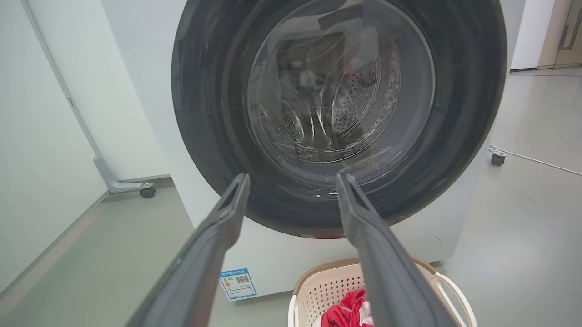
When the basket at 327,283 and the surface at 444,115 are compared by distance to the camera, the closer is the surface at 444,115.
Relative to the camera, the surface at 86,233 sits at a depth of 90.7 cm.
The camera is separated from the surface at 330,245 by 47.7 cm.
